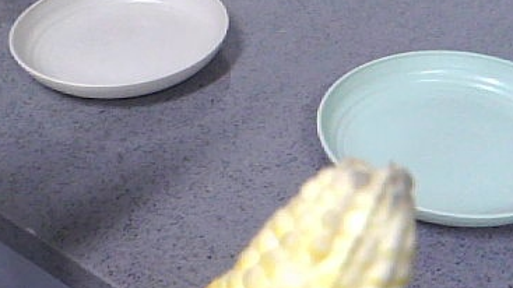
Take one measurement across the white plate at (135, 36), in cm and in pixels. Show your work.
Physical span ≈ 19.8 cm
Opposite edges: (10, 36), (224, 36)
Span in the image = 224 - 10 = 214 px
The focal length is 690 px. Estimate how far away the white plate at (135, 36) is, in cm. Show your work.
Depth = focal length × physical span / span in the image = 690 × 19.8 / 214 = 63.8 cm
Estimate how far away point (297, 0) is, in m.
0.697
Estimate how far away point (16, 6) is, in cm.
73.8
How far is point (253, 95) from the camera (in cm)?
58.0
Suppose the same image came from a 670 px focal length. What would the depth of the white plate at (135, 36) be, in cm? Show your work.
Depth = focal length × physical span / span in the image = 670 × 19.8 / 214 = 62.0 cm
